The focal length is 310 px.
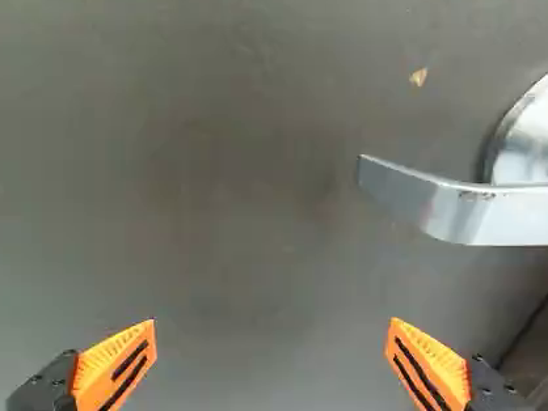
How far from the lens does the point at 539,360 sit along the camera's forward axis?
247 millimetres

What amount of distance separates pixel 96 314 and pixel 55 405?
106mm

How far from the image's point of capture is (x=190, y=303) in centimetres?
20.0

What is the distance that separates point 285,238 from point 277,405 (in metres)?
0.179

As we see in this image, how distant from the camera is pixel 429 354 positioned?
139 mm

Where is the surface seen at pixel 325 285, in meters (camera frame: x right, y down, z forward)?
(0.035, 0.055, 0.209)

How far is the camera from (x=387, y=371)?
26.3 centimetres

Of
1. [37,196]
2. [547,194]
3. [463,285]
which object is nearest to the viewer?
[547,194]

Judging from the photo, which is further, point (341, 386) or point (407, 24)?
point (341, 386)

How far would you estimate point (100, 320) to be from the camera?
0.642 feet

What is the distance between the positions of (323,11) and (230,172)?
7.9 centimetres

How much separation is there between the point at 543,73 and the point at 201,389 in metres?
0.298

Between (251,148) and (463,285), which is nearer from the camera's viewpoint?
(251,148)

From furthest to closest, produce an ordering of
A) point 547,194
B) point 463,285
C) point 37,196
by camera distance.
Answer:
1. point 463,285
2. point 37,196
3. point 547,194

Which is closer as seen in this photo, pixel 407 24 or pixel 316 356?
pixel 407 24

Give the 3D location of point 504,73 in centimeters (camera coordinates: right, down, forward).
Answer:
(10.9, -6.1, 16.4)

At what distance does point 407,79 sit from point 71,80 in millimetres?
149

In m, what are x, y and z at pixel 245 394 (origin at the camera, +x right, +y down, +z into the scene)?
(-0.025, 0.165, 0.250)

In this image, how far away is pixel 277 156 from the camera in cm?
16.6

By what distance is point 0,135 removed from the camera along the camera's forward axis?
0.144 meters

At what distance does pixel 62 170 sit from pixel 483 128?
0.214 metres

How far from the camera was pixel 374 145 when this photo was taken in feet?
0.561

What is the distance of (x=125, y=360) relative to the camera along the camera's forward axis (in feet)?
0.449
